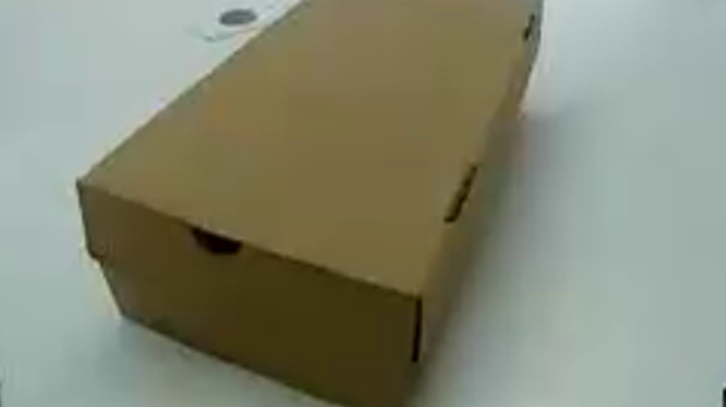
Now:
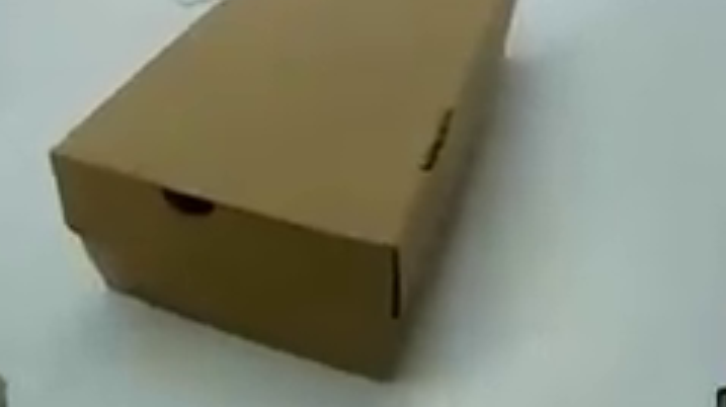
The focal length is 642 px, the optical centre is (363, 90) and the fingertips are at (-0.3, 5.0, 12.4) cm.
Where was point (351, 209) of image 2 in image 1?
[375, 257]
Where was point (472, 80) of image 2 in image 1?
[494, 135]
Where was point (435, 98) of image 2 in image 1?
[459, 152]
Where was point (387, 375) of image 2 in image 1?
out of view
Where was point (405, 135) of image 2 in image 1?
[428, 186]
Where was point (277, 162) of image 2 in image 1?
[307, 206]
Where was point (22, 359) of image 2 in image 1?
[31, 373]
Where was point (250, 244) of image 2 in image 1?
[274, 285]
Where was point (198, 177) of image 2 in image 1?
[225, 217]
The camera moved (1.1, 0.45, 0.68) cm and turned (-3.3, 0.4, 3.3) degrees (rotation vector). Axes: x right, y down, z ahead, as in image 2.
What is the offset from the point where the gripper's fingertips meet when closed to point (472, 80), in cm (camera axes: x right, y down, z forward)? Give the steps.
In image 1: (494, 135)
Lens distortion: too large to triangulate
Depth by eye ≈ 31.0 cm
Right of the camera = (x - centre x) * depth / focal length = (472 - 363) * 31.0 / 642 = 5.3 cm
Down from the camera = (y - centre y) * depth / focal length = (80 - 90) * 31.0 / 642 = -0.5 cm
From the fingertips = (right, down, depth) - fingertips = (5.3, -0.5, 31.0) - (-0.3, 5.0, 12.4) = (5.6, -5.5, 18.6) cm
Between the fingers? no
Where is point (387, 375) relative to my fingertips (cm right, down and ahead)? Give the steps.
In image 1: out of view, so can't triangulate
Depth by eye ≈ 25.6 cm
Right of the camera ≈ 1.0 cm
Down from the camera ≈ 12.2 cm
From the fingertips = (right, down, depth) - fingertips = (1.0, 12.2, 25.6) - (-0.3, 5.0, 12.4) = (1.3, 7.2, 13.2) cm
Between the fingers? no
